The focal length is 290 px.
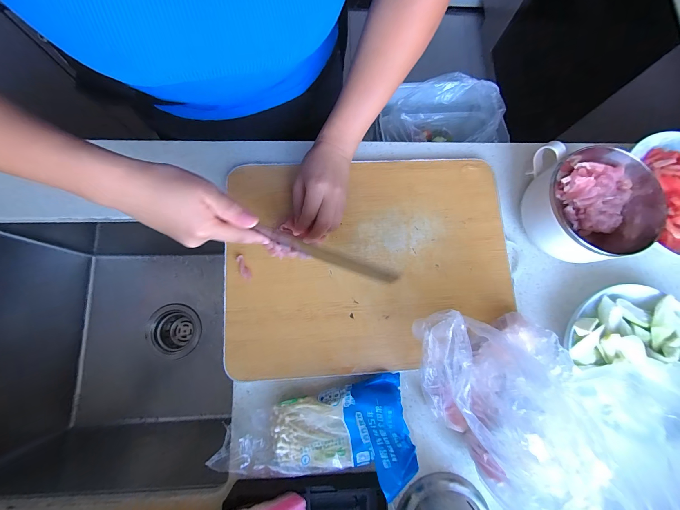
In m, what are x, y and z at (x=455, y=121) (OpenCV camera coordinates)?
(0.245, -0.285, 0.619)

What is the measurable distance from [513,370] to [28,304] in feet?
2.375

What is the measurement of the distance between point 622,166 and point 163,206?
0.555m

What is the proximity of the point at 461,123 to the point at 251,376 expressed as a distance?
62.8cm

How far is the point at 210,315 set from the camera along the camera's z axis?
1.974 feet

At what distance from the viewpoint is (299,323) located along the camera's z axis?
386 millimetres

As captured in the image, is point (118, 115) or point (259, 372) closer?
point (259, 372)

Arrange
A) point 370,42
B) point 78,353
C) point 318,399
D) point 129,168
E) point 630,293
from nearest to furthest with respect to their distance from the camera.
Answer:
point 129,168, point 370,42, point 318,399, point 630,293, point 78,353

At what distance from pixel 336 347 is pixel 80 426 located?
0.555m

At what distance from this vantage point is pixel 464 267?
406 millimetres

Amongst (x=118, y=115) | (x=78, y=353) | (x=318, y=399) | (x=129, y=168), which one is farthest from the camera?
(x=78, y=353)

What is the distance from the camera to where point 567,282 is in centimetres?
43.2

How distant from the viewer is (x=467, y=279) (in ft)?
1.319

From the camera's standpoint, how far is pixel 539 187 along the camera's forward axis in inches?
15.38

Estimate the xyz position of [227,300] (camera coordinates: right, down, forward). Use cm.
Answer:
(-14.9, 6.0, 38.5)

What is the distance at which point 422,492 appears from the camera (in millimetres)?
376

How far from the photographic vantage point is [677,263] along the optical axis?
0.425 meters

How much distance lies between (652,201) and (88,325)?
96.4 cm

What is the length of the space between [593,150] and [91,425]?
96.9 centimetres

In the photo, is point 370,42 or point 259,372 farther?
point 259,372

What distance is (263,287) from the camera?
39.0 cm

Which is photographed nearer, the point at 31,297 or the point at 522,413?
the point at 522,413

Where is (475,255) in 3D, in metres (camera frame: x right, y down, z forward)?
(0.190, 0.001, 0.408)
